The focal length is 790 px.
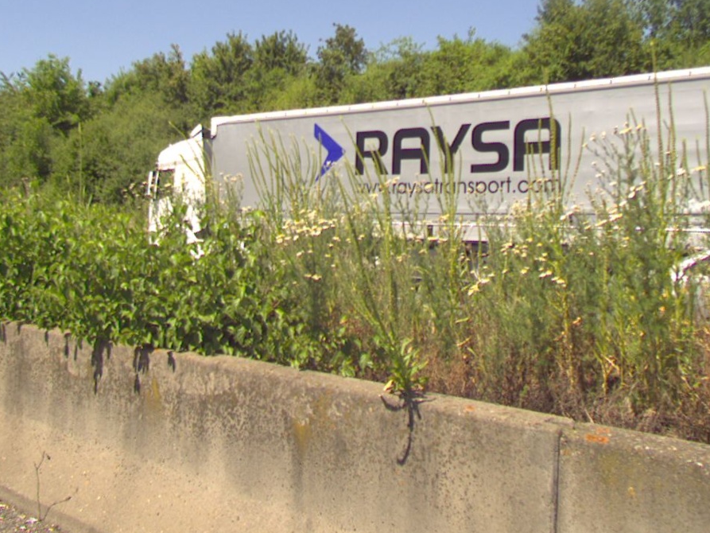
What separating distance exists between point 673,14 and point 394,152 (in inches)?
891

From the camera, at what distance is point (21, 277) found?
14.3 ft

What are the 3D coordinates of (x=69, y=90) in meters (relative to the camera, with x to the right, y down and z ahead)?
(-19.46, -11.60, 51.77)

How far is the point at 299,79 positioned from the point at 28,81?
2510 cm

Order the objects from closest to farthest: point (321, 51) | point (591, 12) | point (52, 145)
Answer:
point (591, 12)
point (321, 51)
point (52, 145)

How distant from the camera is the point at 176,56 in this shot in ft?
143

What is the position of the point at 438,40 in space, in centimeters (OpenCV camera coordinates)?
(351, -929, 3331)

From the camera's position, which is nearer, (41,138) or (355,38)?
(355,38)

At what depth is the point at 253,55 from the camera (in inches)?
1610

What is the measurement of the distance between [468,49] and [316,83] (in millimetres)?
6665

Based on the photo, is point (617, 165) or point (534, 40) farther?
point (534, 40)

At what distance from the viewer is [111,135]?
4217 centimetres

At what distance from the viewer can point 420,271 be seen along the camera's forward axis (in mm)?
3666

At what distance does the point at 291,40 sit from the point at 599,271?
40.1 metres

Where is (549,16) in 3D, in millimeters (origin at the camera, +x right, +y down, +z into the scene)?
(7660, -9613, 31315)

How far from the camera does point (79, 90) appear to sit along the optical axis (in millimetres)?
54563

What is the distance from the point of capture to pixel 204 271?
14.0 ft

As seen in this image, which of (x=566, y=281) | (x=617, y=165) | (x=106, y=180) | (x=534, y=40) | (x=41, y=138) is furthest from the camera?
(x=41, y=138)

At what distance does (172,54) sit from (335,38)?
13067mm

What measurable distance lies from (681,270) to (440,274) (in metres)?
1.49

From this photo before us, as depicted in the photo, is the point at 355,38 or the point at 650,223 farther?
the point at 355,38

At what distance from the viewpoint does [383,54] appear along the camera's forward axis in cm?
3442

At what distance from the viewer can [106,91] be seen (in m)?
58.7
